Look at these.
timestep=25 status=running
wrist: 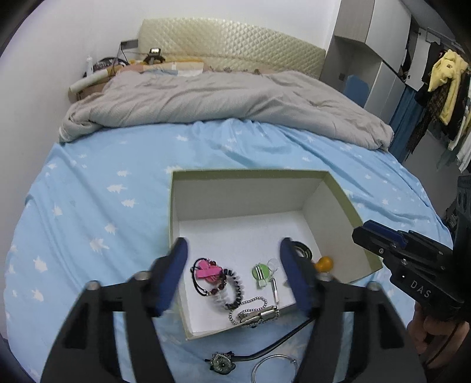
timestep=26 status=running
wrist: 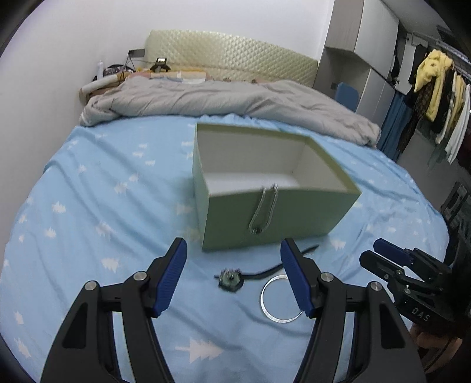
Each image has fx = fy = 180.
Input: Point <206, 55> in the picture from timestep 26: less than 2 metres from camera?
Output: yes
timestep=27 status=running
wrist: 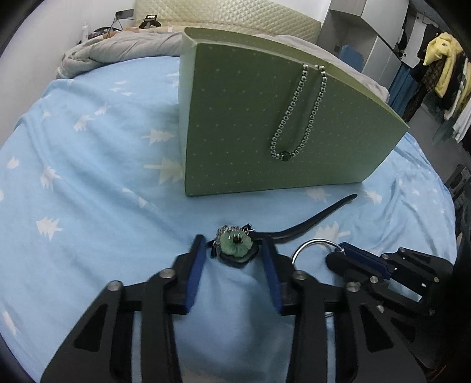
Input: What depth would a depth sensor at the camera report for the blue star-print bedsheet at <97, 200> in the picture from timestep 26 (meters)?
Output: approximately 0.25 metres
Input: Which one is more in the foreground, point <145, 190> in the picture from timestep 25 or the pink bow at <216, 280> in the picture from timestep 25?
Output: the pink bow at <216, 280> in the picture from timestep 25
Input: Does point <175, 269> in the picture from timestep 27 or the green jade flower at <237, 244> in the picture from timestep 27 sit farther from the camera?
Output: the green jade flower at <237, 244> in the picture from timestep 27
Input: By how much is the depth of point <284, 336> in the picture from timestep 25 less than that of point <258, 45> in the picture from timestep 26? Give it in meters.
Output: 1.08 metres
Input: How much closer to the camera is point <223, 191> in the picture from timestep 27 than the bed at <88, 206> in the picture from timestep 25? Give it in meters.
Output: 0.12 metres
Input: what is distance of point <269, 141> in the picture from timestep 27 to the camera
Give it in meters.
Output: approximately 0.11 metres
